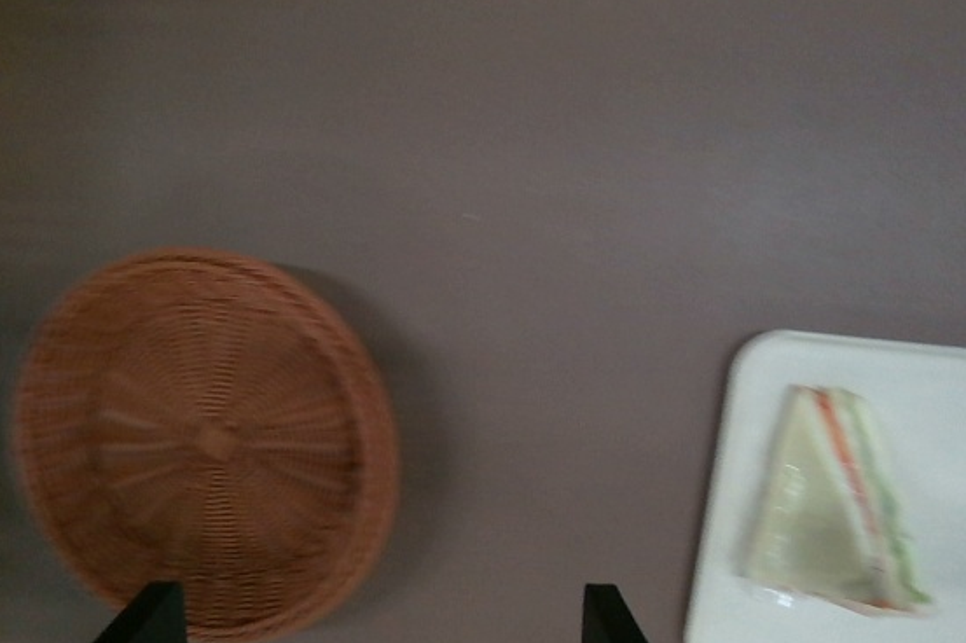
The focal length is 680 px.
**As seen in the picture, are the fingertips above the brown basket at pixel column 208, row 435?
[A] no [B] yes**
[A] no

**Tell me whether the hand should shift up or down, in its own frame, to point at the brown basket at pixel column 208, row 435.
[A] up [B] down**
[B] down

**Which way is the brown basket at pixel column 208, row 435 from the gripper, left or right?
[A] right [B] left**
[B] left

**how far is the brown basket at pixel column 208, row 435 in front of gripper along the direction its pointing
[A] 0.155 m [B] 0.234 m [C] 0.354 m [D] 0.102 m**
[C] 0.354 m

